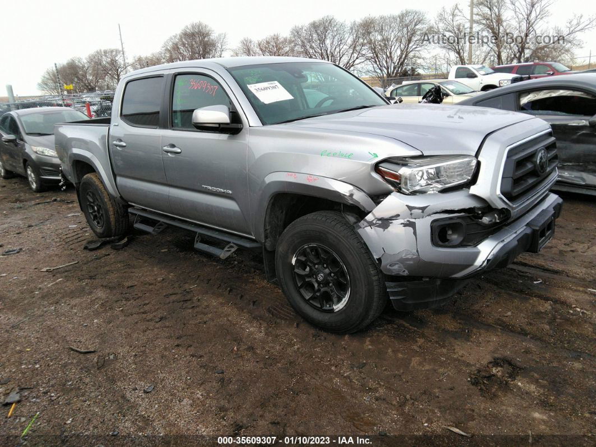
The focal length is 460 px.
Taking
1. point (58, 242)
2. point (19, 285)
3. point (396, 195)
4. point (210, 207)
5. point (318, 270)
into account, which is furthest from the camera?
point (58, 242)

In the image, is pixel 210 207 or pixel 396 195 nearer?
pixel 396 195

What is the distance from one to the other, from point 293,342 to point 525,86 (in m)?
4.68

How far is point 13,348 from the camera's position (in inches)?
135

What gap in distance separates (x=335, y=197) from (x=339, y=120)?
0.73m

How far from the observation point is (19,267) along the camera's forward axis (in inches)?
205

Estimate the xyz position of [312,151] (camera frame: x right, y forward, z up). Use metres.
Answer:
(0.09, 2.98, 0.46)

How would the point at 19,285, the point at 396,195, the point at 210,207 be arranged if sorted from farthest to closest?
the point at 19,285
the point at 210,207
the point at 396,195

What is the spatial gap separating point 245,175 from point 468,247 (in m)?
1.65

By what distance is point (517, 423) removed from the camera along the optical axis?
2.34 m

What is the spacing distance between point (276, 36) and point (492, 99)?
2087 inches

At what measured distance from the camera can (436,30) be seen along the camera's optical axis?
154ft

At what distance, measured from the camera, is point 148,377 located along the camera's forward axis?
296 cm

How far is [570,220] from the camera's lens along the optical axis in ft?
17.3

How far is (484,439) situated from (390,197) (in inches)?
51.9

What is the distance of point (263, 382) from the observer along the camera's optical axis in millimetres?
2832

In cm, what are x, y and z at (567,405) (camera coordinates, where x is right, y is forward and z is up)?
(142, 244, -96)

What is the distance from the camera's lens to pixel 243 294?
4.09 meters

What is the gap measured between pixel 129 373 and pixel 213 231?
4.64 feet

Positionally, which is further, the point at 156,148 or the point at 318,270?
the point at 156,148

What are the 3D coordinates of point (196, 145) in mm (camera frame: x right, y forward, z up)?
(-838, 3824, 641)

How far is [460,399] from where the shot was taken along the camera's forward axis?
255 cm

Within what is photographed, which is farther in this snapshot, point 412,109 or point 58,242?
point 58,242
